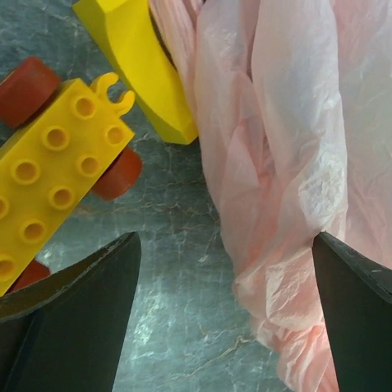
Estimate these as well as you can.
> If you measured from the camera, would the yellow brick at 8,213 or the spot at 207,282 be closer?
yellow brick at 8,213
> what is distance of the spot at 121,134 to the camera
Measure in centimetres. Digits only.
15.0
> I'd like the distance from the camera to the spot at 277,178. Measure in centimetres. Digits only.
13.9
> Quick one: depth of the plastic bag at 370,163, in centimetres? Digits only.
14.9
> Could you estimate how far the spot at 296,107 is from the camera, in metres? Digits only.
0.132
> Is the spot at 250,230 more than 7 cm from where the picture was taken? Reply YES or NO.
YES
